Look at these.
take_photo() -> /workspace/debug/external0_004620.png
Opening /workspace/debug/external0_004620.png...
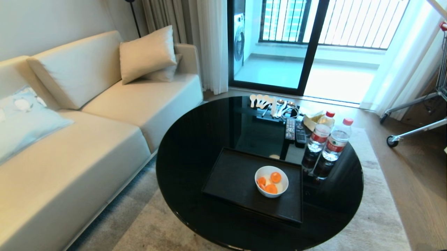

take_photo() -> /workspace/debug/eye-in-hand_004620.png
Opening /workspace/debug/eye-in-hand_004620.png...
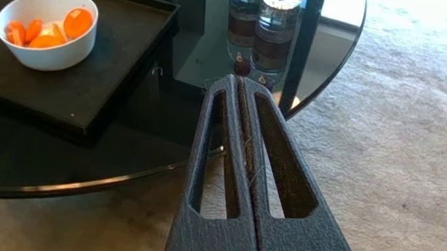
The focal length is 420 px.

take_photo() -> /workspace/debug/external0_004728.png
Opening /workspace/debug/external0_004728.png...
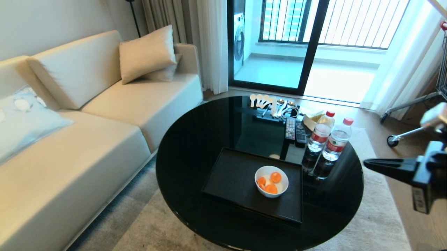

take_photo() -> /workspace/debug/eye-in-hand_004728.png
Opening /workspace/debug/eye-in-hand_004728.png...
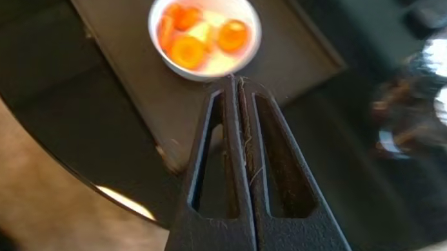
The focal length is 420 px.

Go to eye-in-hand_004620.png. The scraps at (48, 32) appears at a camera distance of 0.515 metres.
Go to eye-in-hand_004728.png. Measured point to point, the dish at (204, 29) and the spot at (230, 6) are 0.040 metres apart.
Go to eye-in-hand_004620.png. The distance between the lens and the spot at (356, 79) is 1.151 metres.
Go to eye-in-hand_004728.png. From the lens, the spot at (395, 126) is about 0.501 metres away.
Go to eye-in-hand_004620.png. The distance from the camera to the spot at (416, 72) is 1.185 metres.
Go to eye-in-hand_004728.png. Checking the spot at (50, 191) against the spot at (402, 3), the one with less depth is the spot at (402, 3).
